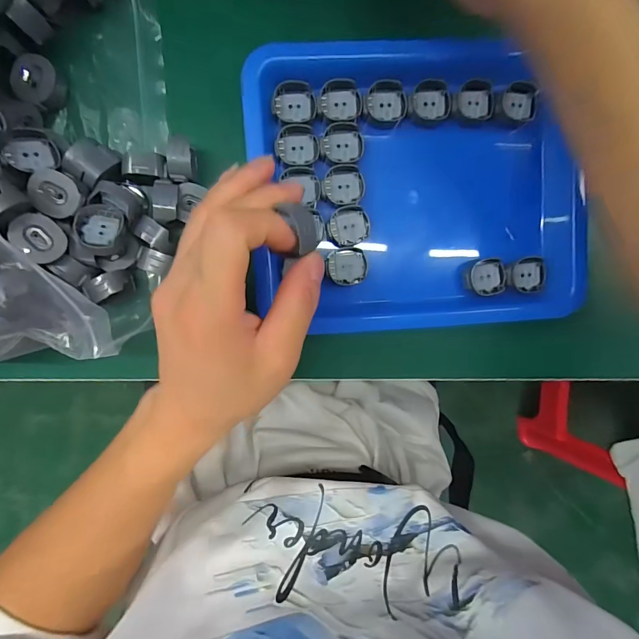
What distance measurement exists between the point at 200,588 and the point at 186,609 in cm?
1.1

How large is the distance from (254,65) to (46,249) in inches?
6.41

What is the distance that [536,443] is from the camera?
968 millimetres

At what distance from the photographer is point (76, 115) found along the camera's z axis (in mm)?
246

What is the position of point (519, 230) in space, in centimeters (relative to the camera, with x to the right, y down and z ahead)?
(14.2, -6.3, 27.1)

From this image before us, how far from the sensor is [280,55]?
0.228 metres

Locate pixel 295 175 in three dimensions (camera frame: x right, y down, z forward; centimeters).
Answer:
(-1.6, -9.5, 25.2)

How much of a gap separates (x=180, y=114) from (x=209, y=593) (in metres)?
0.291

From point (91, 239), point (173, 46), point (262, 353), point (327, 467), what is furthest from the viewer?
point (327, 467)

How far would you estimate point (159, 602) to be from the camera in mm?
202

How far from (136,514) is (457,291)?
0.246 meters

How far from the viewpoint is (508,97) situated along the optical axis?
0.258 metres

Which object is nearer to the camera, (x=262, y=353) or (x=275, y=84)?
(x=262, y=353)

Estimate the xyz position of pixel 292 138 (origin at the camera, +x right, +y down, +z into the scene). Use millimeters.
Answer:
(-18, -118, 250)

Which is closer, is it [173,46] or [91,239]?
[91,239]

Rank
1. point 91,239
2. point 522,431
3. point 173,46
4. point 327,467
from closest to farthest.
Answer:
point 91,239, point 173,46, point 327,467, point 522,431

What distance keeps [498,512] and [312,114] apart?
118.4 cm

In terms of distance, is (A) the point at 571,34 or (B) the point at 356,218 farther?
(B) the point at 356,218

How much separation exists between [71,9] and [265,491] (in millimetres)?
328

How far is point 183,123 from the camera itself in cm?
25.2

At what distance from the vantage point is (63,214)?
22.3 cm

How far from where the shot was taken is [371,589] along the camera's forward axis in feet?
0.756

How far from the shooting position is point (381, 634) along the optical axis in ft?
0.653
